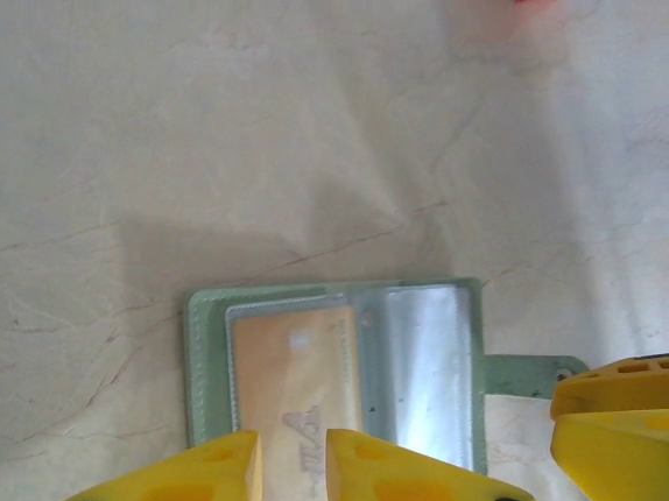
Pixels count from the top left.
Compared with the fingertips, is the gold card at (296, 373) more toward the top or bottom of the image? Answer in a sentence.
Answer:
The gold card at (296, 373) is nearer the top of the image than the fingertips.
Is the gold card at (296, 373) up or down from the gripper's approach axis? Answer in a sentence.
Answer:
For pointing at the gold card at (296, 373), the required vertical shift in the gripper frame is down.
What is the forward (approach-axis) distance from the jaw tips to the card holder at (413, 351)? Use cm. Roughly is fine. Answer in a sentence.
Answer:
Along the tool axis, the card holder at (413, 351) sits beyond the tool tip by 10cm.
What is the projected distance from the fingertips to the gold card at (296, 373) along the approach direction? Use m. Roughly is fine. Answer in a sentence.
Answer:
To be level with the gold card at (296, 373), the gripper must still advance 0.07m.
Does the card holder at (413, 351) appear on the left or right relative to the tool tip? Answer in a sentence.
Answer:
In this image, the card holder at (413, 351) sits on the gripper's right.
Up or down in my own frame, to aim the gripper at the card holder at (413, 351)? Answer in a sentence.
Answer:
For pointing at the card holder at (413, 351), the required vertical shift in the gripper's frame is down.
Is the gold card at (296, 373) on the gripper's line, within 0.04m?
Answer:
Yep
